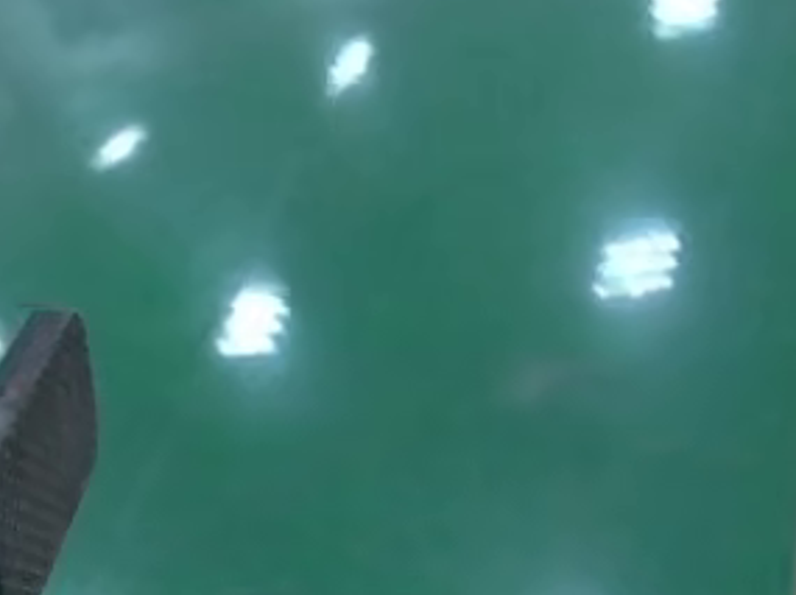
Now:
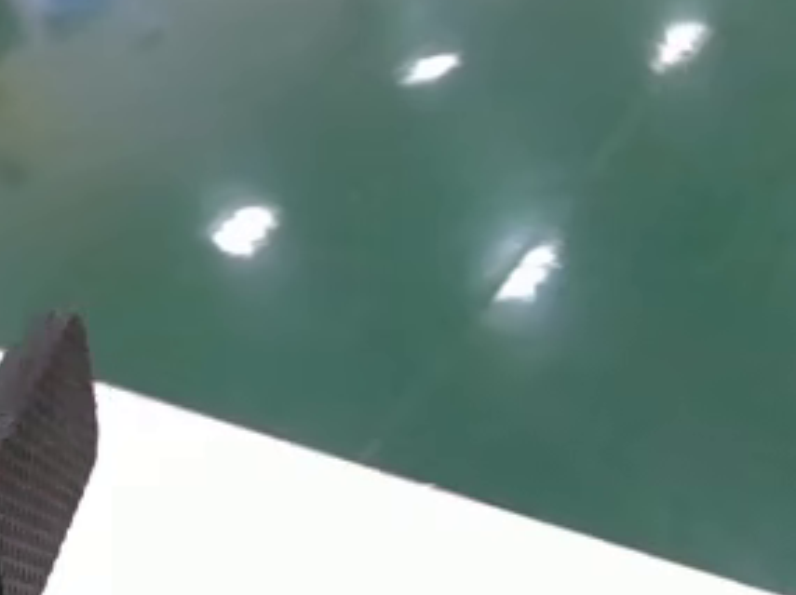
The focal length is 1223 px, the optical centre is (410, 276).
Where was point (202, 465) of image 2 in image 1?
out of view
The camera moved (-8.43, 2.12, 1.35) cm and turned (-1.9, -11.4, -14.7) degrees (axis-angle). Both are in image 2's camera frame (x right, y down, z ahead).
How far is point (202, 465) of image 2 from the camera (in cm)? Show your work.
Same point in image 1: out of view, so can't triangulate
Estimated depth ~ 71.5 cm
